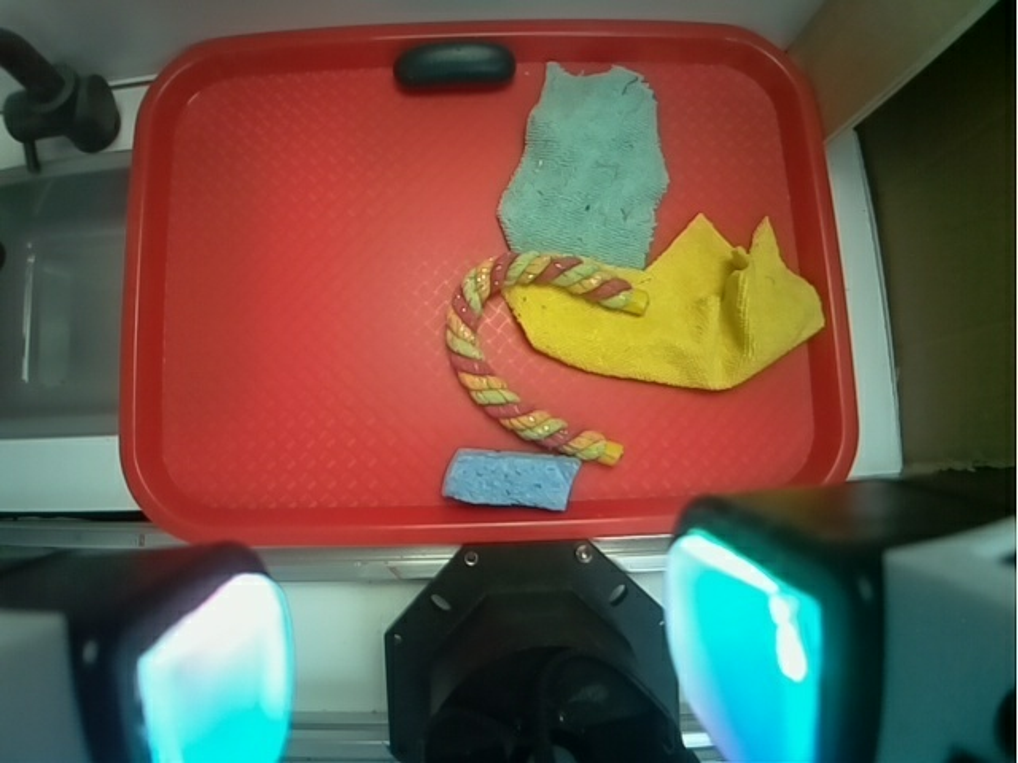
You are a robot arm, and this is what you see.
<question>Which way, right or left, should you tell someone standing behind the camera and facing the same way to turn so the yellow cloth at pixel (699, 318) is straight ahead?</question>
<answer>right</answer>
<question>Starting at the faucet in the picture, which horizontal direction leads toward the sponge, left or right?</question>
<answer>right</answer>
<question>To centre the tray at pixel (285, 318) by trimming the frame, which side should I trim, left or right?</question>
<answer>right</answer>
<question>To get the faucet out of the picture by the shortest sideways route, do I slide it left or right?</question>
<answer>left</answer>
<question>Sweeping upward from the bottom border of the picture, would the sponge be reached before the faucet?</question>
<answer>yes</answer>
